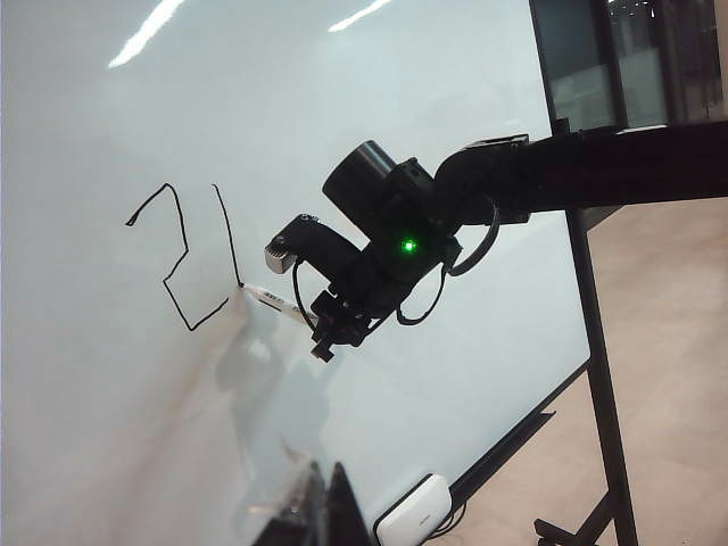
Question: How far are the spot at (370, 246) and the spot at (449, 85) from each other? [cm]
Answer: 42.0

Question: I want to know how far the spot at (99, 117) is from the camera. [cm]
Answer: 47.5

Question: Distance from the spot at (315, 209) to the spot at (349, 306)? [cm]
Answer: 19.3

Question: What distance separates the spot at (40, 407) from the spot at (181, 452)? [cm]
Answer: 14.0

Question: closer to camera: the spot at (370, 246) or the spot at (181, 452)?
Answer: spot at (370, 246)

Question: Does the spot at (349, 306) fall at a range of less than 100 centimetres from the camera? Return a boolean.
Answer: true

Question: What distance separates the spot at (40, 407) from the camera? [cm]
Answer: 45.8

